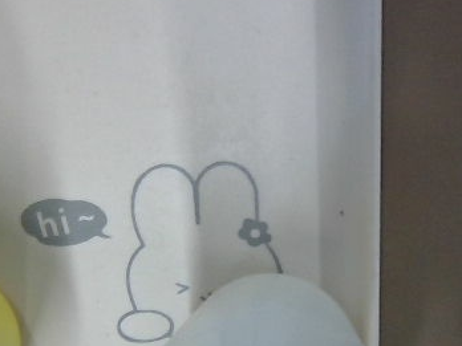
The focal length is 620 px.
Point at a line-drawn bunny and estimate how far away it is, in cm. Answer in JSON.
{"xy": [201, 230], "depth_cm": 20.5}
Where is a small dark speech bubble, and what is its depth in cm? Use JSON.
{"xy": [59, 223], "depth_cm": 20.5}
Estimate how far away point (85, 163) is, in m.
0.20
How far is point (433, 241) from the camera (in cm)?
20.8
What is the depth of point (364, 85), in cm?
19.2
